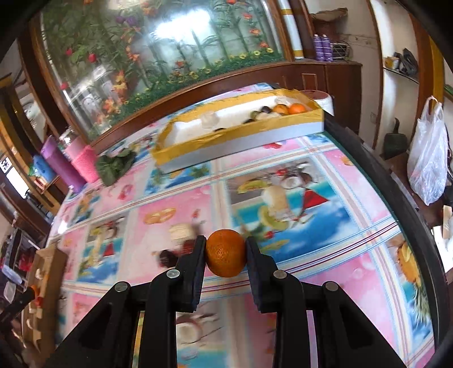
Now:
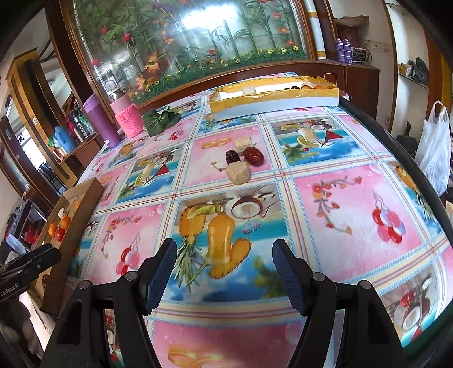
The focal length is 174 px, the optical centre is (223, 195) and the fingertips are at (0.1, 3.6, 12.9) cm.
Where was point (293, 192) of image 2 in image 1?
[241, 316]
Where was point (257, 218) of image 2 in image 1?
[196, 345]
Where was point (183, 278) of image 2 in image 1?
out of view
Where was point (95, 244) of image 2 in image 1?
[68, 323]
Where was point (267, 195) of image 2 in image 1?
[208, 318]
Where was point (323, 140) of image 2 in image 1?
[297, 212]
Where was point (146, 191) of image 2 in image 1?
[97, 276]
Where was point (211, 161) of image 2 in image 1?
[151, 249]
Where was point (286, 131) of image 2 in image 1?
[246, 196]
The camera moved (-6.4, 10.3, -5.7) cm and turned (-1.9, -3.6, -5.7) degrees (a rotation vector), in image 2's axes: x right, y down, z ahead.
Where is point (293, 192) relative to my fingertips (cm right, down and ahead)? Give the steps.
Same point in image 1: (241, 316)
Lens distortion: too large to triangulate
Estimated depth ≈ 17.8 cm
Right of the camera ≈ 7.6 cm
Down from the camera ≈ -0.4 cm
Offset = (right, down, depth) - fingertips = (7.6, -0.4, 17.8) - (0.1, 3.6, 12.9) = (7.5, -4.0, 4.9) cm
Between the fingers? no
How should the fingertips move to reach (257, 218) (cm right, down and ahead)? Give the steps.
Same point in image 1: (196, 345)
Lens distortion: too large to triangulate
Estimated depth ≈ 17.1 cm
Right of the camera = (x - centre x) × depth / focal length = (257 - 223) × 17.1 / 174 = 3.3 cm
Down from the camera = (y - centre y) × depth / focal length = (218 - 195) × 17.1 / 174 = 2.3 cm
Offset = (right, down, depth) - fingertips = (3.3, 2.3, 17.1) - (0.1, 3.6, 12.9) = (3.2, -1.3, 4.2) cm
Between the fingers? no
